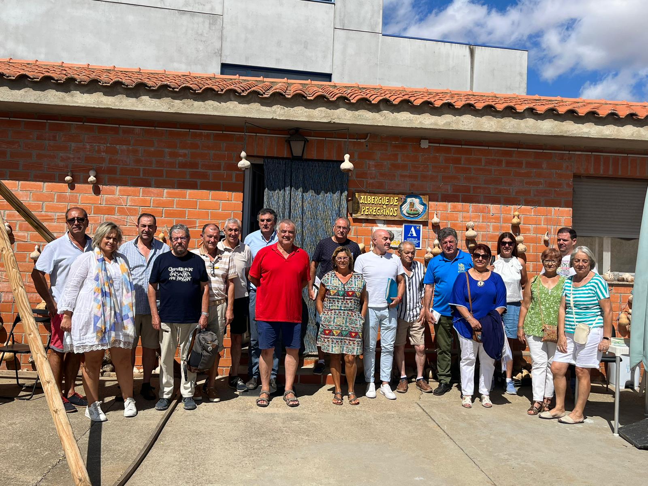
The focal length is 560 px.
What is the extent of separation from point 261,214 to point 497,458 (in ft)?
11.5

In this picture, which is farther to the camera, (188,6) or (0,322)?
(188,6)

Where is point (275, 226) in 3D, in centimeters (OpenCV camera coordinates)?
(-58, -19, 661)

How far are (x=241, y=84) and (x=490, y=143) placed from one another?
3.41m

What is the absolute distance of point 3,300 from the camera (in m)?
6.87

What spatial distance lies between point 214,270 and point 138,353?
1990mm

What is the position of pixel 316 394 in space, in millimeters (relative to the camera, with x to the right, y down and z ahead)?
(-88, 1692, 6219)

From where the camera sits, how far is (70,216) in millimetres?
5285

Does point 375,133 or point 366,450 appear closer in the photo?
point 366,450

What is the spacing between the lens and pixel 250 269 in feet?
19.7

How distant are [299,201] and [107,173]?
7.96 ft

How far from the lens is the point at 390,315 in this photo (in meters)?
6.18

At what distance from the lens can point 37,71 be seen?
7008mm

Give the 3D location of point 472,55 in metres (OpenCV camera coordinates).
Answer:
(5.21, -6.56, 19.47)

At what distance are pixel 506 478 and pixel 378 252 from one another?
2794 mm

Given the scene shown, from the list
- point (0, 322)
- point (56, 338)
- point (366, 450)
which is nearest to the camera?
point (366, 450)

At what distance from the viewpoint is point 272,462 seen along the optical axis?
4.27m

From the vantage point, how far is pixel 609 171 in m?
7.59

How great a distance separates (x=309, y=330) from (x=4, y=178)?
166 inches

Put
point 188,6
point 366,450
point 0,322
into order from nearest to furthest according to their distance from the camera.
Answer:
point 366,450, point 0,322, point 188,6

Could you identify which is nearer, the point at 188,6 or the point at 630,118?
the point at 630,118

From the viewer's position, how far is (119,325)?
516 centimetres

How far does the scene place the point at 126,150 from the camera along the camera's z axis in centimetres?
697
